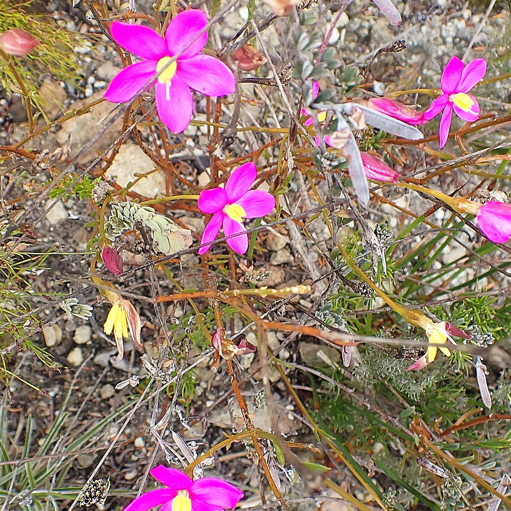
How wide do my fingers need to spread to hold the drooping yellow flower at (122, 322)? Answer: 0.010 m wide.
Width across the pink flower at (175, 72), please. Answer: It measures about 0.034 m.
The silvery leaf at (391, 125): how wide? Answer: Close to 0.004 m.
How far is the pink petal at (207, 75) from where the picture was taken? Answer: I'd estimate 0.195 m.
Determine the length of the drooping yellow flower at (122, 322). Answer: It comes to about 0.018 m.
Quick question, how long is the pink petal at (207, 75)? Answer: It comes to about 0.015 m.
